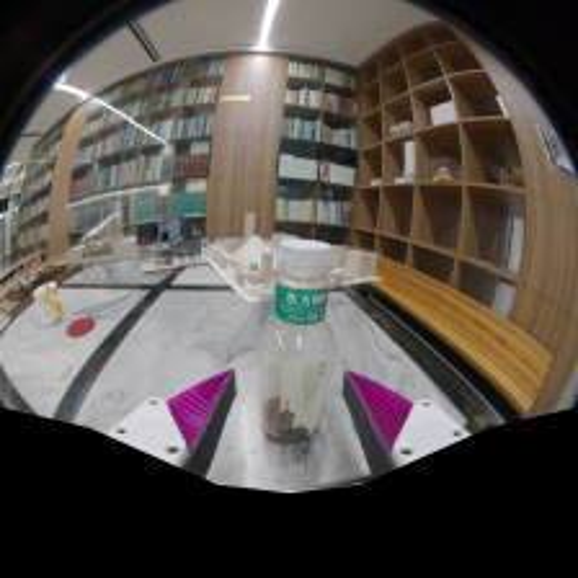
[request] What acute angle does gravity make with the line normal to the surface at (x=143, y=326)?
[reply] 0 degrees
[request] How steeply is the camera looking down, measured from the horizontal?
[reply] 20 degrees
